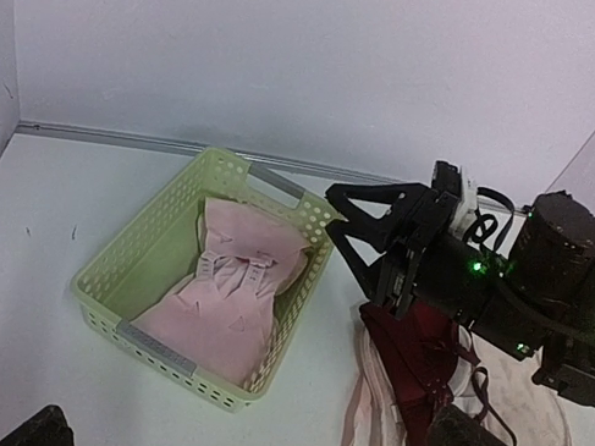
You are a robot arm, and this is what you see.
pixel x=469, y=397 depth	48 centimeters
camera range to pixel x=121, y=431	35 centimeters
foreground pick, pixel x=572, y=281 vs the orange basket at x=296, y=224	Orange basket not found
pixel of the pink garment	x=235, y=290
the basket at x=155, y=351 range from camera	34 centimeters
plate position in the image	Not in view
